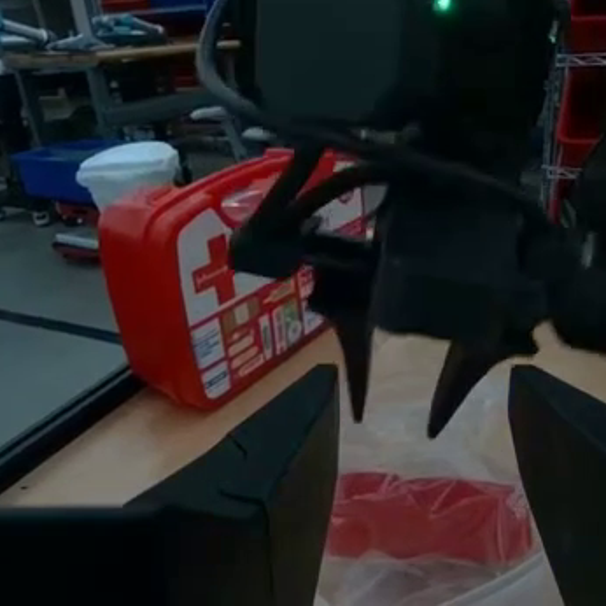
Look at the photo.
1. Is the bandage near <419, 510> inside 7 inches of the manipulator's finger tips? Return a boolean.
false
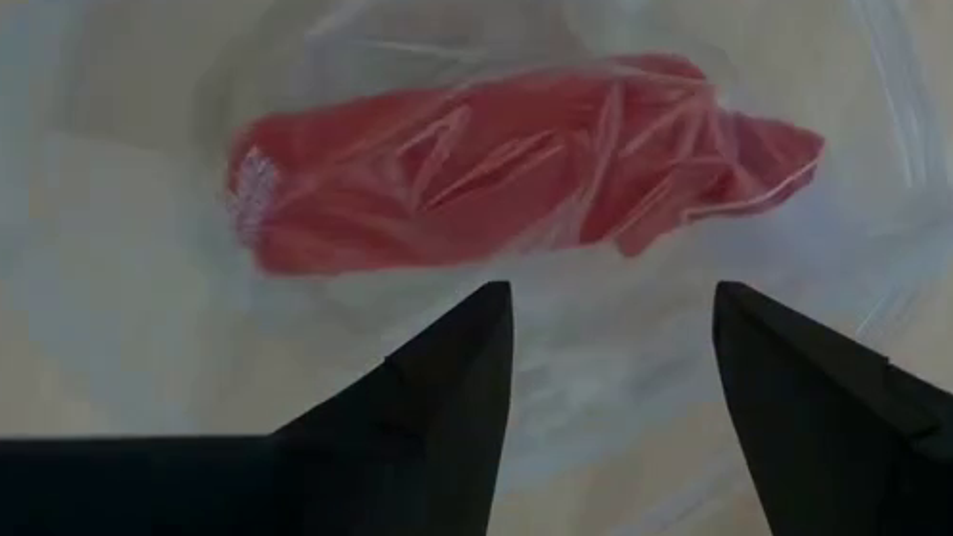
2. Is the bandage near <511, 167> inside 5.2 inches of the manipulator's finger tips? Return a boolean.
true
